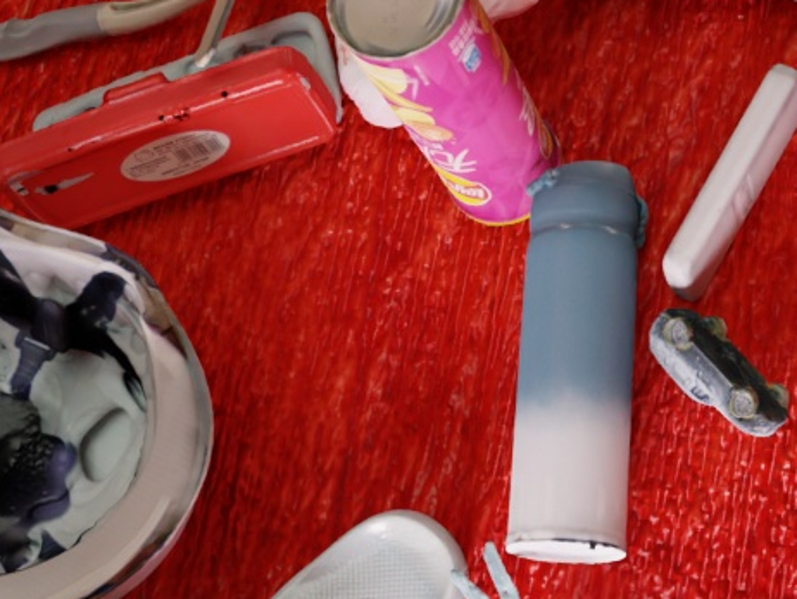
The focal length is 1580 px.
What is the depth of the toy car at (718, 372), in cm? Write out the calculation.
Opposite edges: (663, 310), (775, 432)
Real span across the line of sight ≈ 8.9 cm
Span in the image = √((775 − 663)² + (432 − 310)²) = 166 px
Depth = focal length × real span / span in the image = 1580 × 8.9 / 166 = 84.7 cm
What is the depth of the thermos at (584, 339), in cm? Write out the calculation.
Opposite edges: (591, 162), (563, 562)
Real span across the line of sight ≈ 21.8 cm
Span in the image = √((591 − 563)² + (562 − 162)²) = 401 px
Depth = focal length × real span / span in the image = 1580 × 21.8 / 401 = 85.9 cm
